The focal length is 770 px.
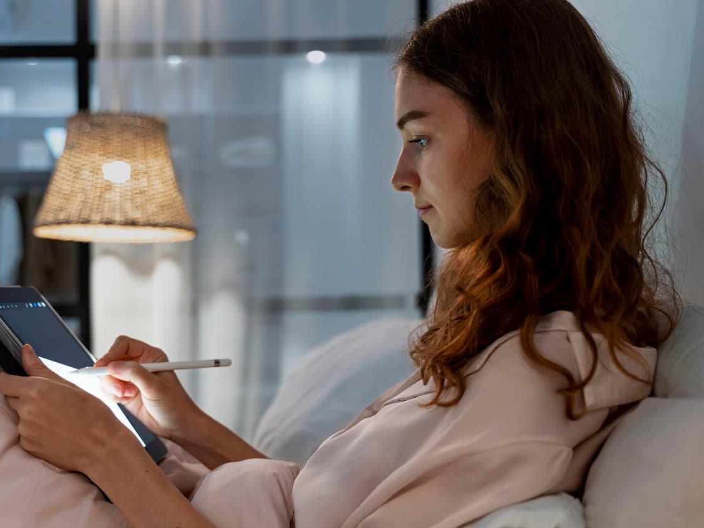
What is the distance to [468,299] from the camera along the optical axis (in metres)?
0.83

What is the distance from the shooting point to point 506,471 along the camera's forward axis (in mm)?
732

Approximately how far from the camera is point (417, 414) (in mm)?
805

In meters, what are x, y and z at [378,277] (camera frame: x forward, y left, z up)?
(2.83, -0.10, -0.05)

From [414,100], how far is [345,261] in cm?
191

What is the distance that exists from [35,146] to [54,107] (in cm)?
17

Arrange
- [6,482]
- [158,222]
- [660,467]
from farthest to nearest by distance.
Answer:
[158,222] > [6,482] > [660,467]

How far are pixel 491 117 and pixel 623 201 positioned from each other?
17 cm

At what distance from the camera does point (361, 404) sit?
5.00ft

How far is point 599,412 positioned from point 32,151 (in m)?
2.73

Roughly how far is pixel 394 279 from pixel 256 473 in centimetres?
195

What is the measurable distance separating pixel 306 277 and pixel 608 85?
2024 mm

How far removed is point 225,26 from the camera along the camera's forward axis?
112 inches

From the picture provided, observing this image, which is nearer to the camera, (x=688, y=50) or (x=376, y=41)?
(x=688, y=50)

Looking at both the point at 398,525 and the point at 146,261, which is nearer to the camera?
the point at 398,525

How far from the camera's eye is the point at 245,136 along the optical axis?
2.82m

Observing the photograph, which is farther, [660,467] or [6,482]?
[6,482]

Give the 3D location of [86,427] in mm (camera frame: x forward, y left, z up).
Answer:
(809, 282, -174)

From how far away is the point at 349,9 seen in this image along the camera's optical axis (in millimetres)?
2887

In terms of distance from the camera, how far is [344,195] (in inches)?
110

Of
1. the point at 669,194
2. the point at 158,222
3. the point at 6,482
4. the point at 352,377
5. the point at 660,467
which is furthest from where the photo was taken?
the point at 158,222

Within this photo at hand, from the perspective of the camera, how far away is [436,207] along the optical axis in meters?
0.93

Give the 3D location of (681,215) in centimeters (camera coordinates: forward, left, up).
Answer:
(106, -45, 7)
